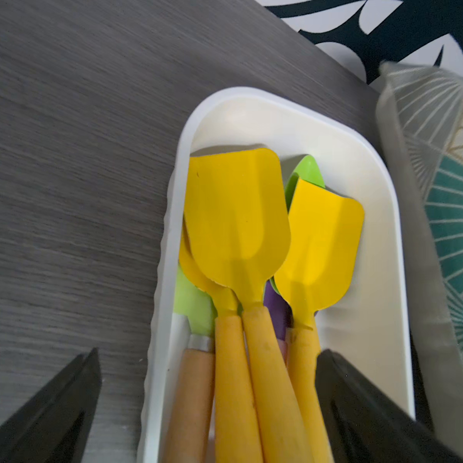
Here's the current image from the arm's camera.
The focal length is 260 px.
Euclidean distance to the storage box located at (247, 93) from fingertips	14 cm
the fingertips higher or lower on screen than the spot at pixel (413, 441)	higher
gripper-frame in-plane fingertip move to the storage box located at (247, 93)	right: 3 cm; up: 8 cm
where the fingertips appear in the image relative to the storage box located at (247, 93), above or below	below
